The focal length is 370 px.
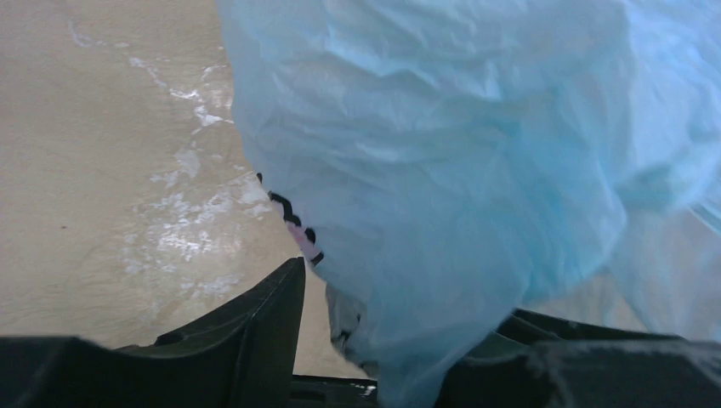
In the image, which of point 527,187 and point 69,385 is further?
point 527,187

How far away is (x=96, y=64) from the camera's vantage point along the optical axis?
0.23 m

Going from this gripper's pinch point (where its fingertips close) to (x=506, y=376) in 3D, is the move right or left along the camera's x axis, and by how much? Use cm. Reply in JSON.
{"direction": "right", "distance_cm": 2.4}

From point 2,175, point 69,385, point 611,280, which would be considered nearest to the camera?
point 69,385

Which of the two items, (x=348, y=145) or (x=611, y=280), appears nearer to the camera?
(x=348, y=145)

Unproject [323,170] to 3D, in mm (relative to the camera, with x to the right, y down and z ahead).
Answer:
(-30, -26, 255)

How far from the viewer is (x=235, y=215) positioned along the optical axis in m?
0.27

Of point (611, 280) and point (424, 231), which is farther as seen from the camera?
point (611, 280)

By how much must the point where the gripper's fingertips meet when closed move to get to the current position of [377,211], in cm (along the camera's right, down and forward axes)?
(1.6, -2.2, 10.0)

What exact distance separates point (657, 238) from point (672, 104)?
117 millimetres

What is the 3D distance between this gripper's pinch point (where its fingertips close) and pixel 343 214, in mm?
98

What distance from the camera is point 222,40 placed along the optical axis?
24.7 cm

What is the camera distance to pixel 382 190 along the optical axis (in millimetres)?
253

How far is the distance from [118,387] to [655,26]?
14.63 inches

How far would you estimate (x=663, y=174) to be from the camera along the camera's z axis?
0.30 m

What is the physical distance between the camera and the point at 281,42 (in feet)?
0.79

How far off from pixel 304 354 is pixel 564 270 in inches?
9.07

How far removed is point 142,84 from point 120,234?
0.11 m

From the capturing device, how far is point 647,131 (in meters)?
0.28

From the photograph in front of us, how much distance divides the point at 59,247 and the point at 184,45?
167 millimetres

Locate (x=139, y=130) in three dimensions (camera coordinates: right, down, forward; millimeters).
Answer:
(-156, -53, 248)

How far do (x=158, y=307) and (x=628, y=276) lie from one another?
402 millimetres

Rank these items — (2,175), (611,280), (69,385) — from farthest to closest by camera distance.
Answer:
(611,280) > (2,175) > (69,385)

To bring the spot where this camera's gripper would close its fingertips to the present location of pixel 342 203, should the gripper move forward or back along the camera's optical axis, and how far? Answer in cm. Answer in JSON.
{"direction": "forward", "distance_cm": 10.0}

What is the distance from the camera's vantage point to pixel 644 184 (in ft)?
0.97

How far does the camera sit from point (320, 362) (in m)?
0.31

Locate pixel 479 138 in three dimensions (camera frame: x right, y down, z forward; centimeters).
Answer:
(8.4, -5.0, 26.9)
